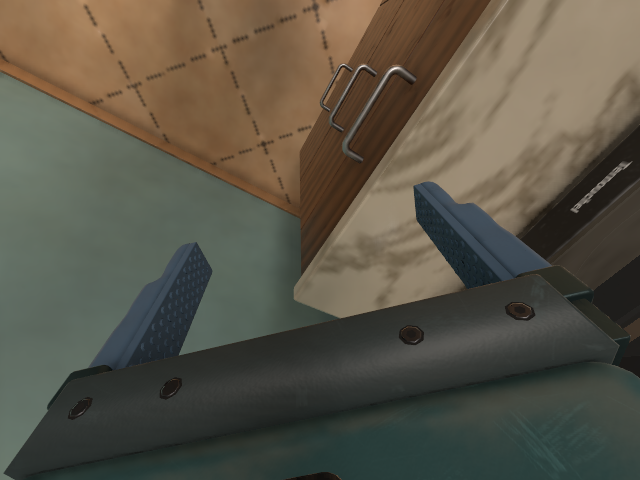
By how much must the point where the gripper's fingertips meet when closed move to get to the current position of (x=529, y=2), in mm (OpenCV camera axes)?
(188, -200, 104)

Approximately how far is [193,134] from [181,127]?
47 mm

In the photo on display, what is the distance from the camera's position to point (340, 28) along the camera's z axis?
99.7 centimetres

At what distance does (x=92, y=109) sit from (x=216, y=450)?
1351mm

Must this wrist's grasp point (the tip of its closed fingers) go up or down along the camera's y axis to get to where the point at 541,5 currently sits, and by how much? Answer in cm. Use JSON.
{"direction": "up", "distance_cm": 19.9}

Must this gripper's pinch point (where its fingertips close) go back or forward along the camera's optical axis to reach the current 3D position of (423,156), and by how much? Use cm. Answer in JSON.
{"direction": "forward", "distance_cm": 16.8}

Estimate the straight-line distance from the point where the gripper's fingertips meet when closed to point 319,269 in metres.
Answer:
0.24

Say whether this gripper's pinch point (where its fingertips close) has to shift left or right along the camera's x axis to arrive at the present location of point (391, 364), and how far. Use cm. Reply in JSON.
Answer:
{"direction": "right", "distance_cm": 2.0}

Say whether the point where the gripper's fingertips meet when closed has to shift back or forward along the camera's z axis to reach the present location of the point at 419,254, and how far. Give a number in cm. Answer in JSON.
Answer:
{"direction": "forward", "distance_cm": 23.5}

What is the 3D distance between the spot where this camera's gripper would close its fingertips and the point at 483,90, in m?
0.26

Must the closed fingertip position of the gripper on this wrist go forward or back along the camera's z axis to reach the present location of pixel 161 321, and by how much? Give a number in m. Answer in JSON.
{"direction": "back", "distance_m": 0.043}

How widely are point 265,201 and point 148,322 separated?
3.732ft

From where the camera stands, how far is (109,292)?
0.55 metres

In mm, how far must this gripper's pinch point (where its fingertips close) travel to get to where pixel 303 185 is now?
617

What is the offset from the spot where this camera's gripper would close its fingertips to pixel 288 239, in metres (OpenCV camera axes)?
(-0.107, 0.003, 0.919)

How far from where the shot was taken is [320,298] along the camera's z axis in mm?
416

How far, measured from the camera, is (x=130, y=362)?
0.09 metres

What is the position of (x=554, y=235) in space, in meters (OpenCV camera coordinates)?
(0.261, -0.005, 0.330)

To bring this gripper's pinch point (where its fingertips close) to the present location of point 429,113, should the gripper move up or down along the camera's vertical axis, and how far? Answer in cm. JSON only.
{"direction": "up", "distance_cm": 12.2}

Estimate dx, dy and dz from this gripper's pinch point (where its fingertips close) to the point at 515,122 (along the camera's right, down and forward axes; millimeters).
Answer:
(210, -117, 156)
